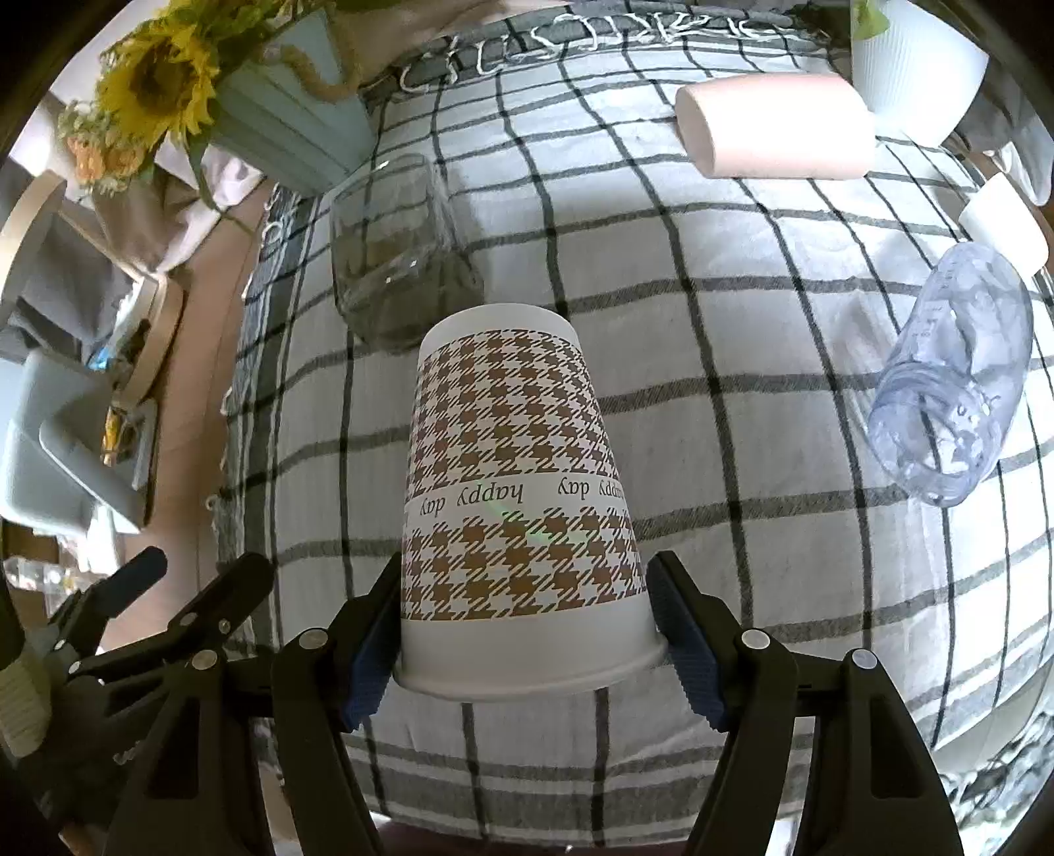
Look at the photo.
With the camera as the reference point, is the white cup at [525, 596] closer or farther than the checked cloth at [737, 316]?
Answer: Closer.
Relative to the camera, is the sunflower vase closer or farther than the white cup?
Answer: Farther.
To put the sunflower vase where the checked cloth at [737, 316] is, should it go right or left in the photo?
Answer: Right.
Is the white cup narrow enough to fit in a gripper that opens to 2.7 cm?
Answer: No.
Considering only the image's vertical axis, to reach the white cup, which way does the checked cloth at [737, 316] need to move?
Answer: Down.
